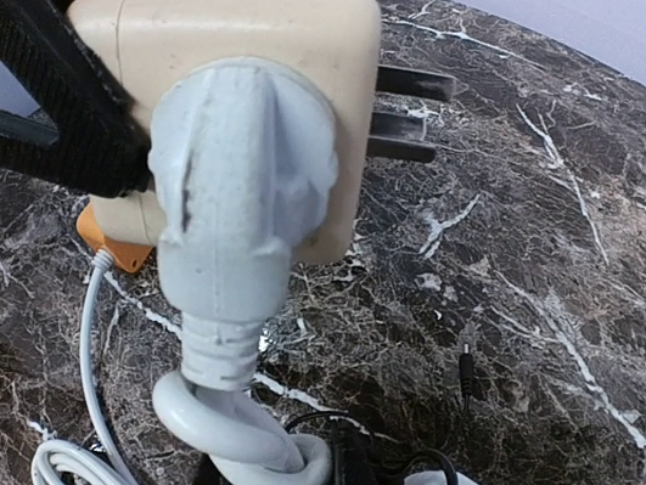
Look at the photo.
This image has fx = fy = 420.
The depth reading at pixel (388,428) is 8.0 inches.
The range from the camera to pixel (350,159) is 2.8 inches.
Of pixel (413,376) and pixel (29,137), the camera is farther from pixel (413,376).
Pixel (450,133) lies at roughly 12.7 inches from the camera.
